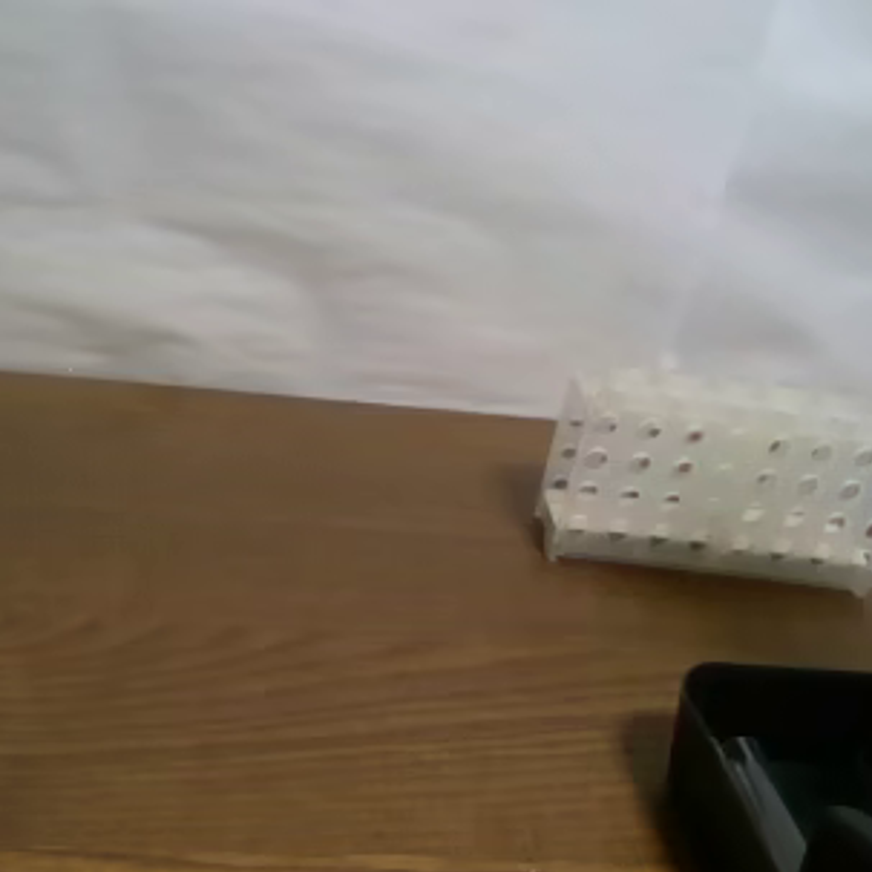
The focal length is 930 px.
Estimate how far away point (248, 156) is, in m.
0.564
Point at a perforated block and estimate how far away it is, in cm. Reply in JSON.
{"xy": [732, 484], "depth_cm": 47.8}
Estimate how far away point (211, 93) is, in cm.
54.6
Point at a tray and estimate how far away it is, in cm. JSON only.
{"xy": [789, 764], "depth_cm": 37.0}
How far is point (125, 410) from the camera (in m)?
0.586
